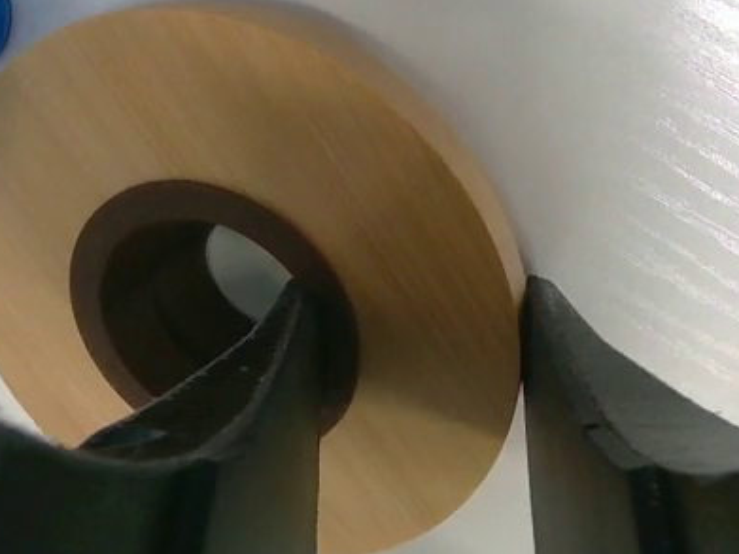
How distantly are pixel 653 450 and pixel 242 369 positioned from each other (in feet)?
0.176

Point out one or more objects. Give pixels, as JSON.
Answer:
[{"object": "wooden ring", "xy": [201, 114]}]

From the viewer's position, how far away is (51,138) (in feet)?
0.464

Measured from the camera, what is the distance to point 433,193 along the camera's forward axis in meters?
0.123

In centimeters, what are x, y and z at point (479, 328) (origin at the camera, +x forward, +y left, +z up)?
(13.3, -2.0, -0.9)

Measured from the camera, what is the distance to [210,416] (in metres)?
0.084

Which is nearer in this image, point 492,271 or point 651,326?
point 492,271

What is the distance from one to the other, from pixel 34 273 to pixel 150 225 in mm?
31

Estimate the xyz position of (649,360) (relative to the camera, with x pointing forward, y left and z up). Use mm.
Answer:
(151, -58, -17)

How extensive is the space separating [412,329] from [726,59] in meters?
0.074

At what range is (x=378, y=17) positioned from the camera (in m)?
0.140

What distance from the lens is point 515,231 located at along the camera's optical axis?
5.87 inches

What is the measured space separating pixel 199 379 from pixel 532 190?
3.04 inches

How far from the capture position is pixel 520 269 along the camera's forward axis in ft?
0.458

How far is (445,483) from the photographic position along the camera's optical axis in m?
0.152

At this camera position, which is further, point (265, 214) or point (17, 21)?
point (17, 21)

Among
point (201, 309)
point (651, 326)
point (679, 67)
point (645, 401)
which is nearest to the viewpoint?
point (645, 401)

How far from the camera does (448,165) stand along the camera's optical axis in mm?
121
